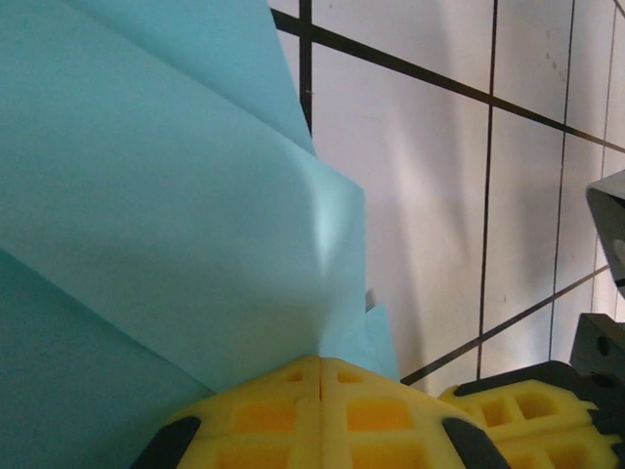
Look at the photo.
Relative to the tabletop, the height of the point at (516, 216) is 0.0 cm.
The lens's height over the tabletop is 7.0 cm.
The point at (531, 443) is 3.8 cm above the tabletop.
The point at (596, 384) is 4.5 cm above the tabletop.
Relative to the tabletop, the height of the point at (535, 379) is 3.1 cm.
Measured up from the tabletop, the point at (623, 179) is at 4.9 cm.
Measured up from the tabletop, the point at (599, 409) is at 4.9 cm.
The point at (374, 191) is 0.0 cm above the tabletop.
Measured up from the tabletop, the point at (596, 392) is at 4.7 cm.
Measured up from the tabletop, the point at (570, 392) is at 4.1 cm.
